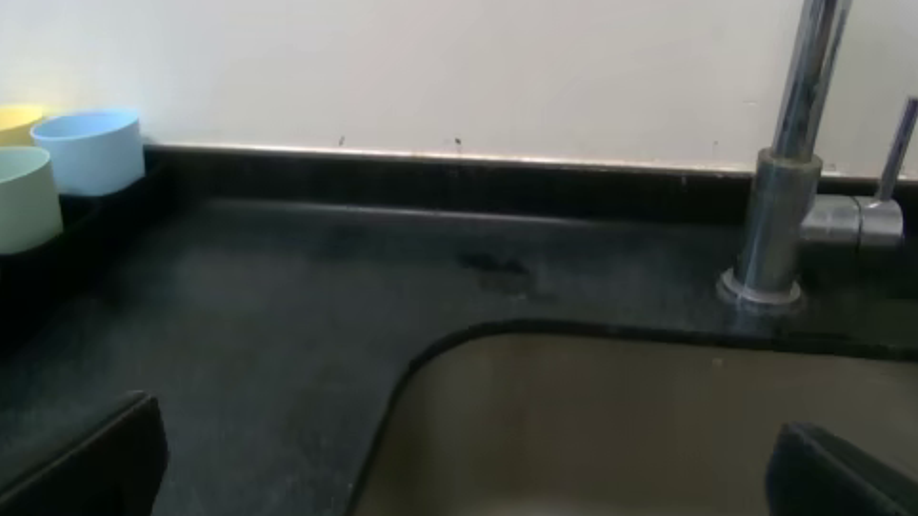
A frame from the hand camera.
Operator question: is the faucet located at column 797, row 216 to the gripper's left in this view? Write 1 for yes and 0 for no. 0
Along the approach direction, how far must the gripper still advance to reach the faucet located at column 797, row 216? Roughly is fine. Roughly 26 cm.
